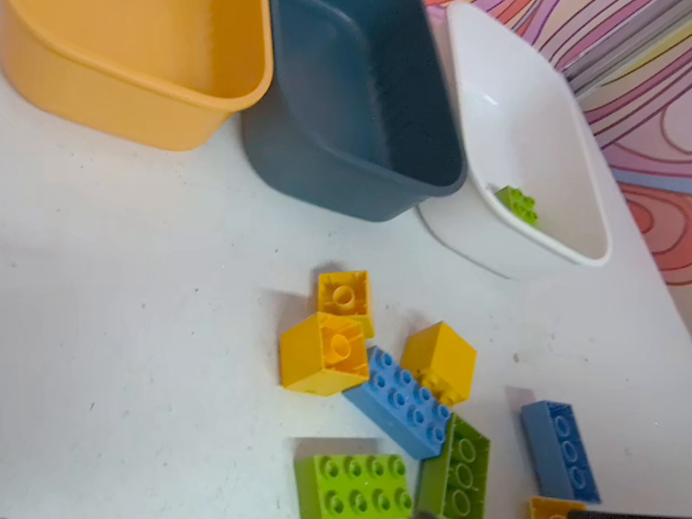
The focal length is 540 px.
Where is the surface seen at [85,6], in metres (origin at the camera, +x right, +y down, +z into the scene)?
(-0.176, -0.162, 0.335)

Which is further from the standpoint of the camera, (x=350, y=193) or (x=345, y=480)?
(x=350, y=193)

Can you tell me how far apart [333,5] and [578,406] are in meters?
0.387

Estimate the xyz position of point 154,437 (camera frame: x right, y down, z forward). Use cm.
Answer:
(-9.6, 8.4, 25.9)

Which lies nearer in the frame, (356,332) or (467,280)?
(356,332)

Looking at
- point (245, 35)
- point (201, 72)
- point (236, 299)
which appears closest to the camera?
point (236, 299)

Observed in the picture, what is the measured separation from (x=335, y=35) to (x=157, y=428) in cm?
38.2

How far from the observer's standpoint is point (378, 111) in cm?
49.8

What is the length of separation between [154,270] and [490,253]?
284mm

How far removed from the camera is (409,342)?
40.0 centimetres

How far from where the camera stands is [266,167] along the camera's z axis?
36.6 centimetres

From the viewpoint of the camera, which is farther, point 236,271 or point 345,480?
point 236,271

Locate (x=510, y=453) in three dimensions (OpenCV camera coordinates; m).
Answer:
(0.109, 0.128, 0.433)

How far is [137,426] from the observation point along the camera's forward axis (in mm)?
256

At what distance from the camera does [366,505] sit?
0.997 feet

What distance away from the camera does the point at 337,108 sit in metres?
0.468

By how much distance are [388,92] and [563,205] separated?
188mm

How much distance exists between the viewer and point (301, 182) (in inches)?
14.44

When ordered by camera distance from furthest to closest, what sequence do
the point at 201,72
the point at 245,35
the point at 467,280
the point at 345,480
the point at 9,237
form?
the point at 467,280, the point at 201,72, the point at 245,35, the point at 345,480, the point at 9,237

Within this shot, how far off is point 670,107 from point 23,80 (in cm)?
79.5

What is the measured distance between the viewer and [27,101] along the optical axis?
28.1 cm

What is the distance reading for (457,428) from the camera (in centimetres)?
38.2

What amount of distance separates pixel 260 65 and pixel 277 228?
10.2cm
